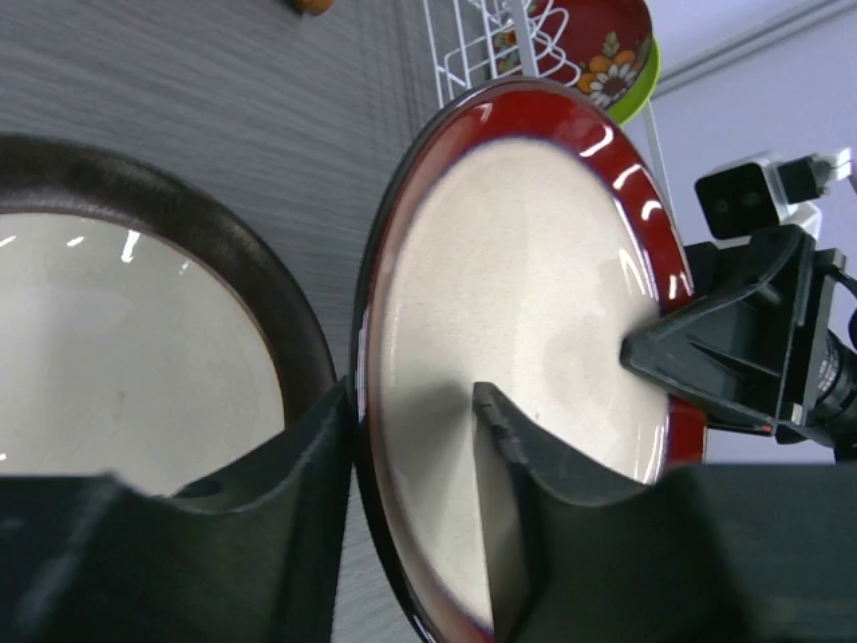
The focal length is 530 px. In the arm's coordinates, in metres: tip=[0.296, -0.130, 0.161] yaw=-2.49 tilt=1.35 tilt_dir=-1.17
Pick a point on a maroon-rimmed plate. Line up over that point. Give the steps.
Maroon-rimmed plate: pixel (522, 247)
Spot straight below the gripper: (418, 388)
Offset right in the picture ≈ 0.034 m
Offset up in the picture ≈ 0.053 m
Picture right, in the arm's axes = (cos(yaw), sin(yaw)) = (cos(-2.49), sin(-2.49)) = (-0.795, -0.606)
Picture up, in the arm's axes = (-sin(yaw), cos(yaw)) = (0.606, -0.795)
Move = offset right * picture right + offset up * picture up = 0.034 * (-0.795, -0.606) + 0.053 * (0.606, -0.795) = (0.005, -0.063) m
New position = tip + move = (0.296, -0.130) + (0.005, -0.063) = (0.301, -0.193) m
Distance to move = sqrt(0.005^2 + (-0.063)^2) = 0.063 m
Lined up before moving (within 0.02 m)? 0.063 >= 0.02, so no
